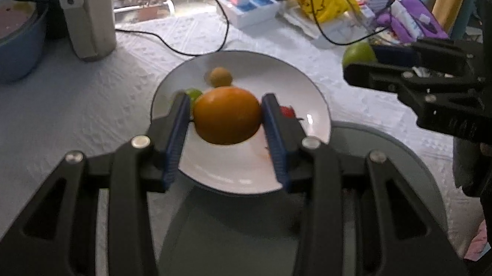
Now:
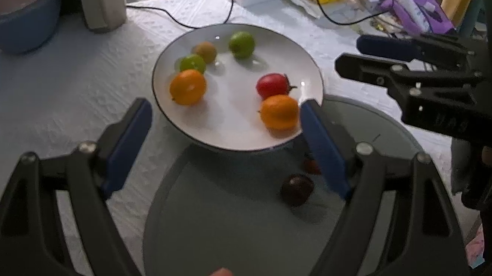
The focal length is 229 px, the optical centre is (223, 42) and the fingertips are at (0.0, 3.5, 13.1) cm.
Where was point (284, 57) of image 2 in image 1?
[286, 86]
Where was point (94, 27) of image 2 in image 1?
[84, 56]
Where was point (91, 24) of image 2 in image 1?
[81, 53]
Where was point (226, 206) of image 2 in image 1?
[237, 246]
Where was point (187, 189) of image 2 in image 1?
[196, 232]
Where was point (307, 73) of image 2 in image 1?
[311, 103]
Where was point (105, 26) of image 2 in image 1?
[95, 54]
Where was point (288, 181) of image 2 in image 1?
[298, 214]
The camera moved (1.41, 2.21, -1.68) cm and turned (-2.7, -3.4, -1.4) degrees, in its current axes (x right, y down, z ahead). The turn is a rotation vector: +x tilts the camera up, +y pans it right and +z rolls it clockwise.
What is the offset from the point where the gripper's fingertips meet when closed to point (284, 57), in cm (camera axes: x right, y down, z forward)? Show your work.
Match in image 1: (286, 86)
Lens distortion: small
Without the rotation = (286, 86) rotated by (2.7, 3.4, 1.4) degrees = (299, 77)
Shift in y = 77 - 57 = 20 px
Pixels from centre = 77 - 42 = 35 px
Depth = (focal length × move down - pixels from centre × move ahead) / shift = (229 × 2.21 - 35 × (-1.68)) / 20 = (506.09 - (-58.8)) / 20 = 564.89 / 20 = 28.2 cm
Right of the camera = (x - centre x) × depth / focal length = (284 - 223) × 28.2 / 229 = 7.5 cm
Down from the camera = (y - centre y) × depth / focal length = (57 - 42) × 28.2 / 229 = 1.8 cm
From the fingertips = (right, down, depth) - fingertips = (7.5, 1.8, 28.2) - (0.0, 3.5, 13.1) = (7.5, -1.7, 15.1) cm
Between the fingers? no
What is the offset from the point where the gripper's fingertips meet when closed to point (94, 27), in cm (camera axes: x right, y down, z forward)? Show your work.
Match in image 1: (84, 56)
Lens distortion: too large to triangulate
Depth by eye ≈ 27.6 cm
Right of the camera ≈ -17.5 cm
Down from the camera ≈ -2.2 cm
From the fingertips = (right, down, depth) - fingertips = (-17.5, -2.2, 27.6) - (0.0, 3.5, 13.1) = (-17.5, -5.7, 14.5) cm
Between the fingers? no
